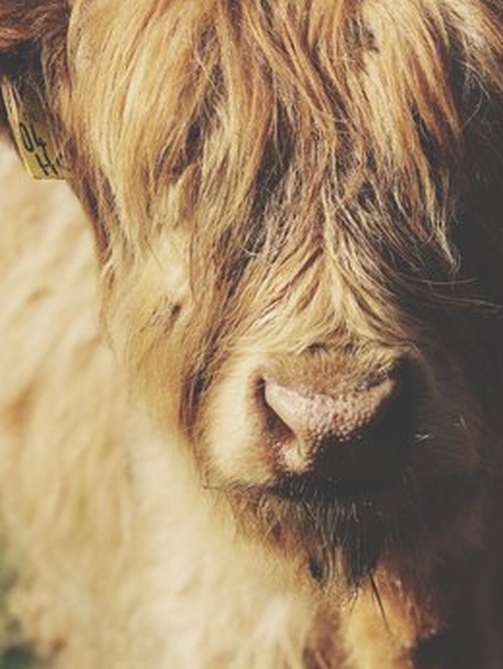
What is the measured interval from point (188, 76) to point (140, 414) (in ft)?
2.87

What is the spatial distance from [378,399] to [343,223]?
290 mm

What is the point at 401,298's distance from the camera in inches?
75.9

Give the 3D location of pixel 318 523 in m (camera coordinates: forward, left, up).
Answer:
(2.01, -0.10, -0.28)

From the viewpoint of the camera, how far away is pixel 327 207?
1.92m

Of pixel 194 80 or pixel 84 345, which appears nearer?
pixel 194 80

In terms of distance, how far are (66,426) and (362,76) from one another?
1623mm

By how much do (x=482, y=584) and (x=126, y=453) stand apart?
90 centimetres

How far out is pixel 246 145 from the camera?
193cm

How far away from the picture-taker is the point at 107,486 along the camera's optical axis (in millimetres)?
3089

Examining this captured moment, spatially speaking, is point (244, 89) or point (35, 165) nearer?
point (244, 89)

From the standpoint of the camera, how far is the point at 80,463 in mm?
3235

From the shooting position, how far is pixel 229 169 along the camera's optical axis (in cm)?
195

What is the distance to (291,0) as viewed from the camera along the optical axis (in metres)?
2.03

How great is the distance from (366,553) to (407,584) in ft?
0.78

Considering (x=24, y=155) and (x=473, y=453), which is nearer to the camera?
(x=473, y=453)

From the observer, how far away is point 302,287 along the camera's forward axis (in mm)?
1903

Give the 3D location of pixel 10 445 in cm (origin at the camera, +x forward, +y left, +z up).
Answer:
(379, 67, -31)

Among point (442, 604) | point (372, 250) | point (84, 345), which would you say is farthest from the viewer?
point (84, 345)

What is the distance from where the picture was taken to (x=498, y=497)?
233 cm

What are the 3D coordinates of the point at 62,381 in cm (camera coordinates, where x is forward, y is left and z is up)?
(338, 47, -12)

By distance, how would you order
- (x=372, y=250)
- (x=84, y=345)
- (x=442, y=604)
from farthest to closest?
(x=84, y=345), (x=442, y=604), (x=372, y=250)

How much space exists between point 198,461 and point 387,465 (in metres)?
0.37
